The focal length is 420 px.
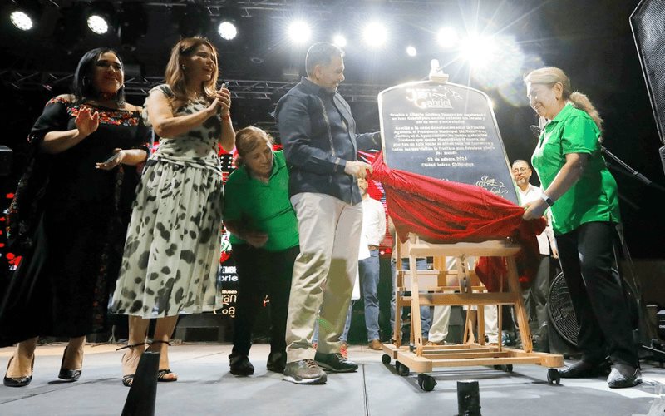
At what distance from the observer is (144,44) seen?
6730 millimetres

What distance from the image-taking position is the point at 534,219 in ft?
7.38

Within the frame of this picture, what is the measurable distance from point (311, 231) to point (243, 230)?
0.51 meters

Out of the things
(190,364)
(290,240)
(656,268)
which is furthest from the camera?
(656,268)

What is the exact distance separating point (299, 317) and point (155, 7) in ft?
17.6

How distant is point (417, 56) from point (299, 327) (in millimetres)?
5725

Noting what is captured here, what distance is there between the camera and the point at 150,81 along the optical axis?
6.74 metres

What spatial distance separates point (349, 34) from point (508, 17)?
7.32 ft

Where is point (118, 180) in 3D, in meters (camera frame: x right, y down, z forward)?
(-1.14, -0.14, 2.23)

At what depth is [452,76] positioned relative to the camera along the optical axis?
277 inches

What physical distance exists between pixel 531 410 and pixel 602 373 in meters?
1.17

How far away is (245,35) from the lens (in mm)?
6164

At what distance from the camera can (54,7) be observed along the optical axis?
5.80m

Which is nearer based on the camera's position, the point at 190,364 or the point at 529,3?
the point at 190,364

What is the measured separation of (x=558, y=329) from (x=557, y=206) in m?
1.62

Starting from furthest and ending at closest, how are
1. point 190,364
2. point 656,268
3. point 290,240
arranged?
point 656,268
point 190,364
point 290,240

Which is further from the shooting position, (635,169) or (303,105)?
(635,169)

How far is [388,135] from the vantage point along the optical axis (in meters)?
2.67

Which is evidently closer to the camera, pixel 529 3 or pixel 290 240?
pixel 290 240

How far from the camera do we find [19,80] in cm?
643

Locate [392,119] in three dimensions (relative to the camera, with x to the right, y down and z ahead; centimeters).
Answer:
(39, -58, 274)

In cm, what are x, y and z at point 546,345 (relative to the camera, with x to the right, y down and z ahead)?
(183, 117, 359)

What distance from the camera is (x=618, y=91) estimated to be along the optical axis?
18.7 ft
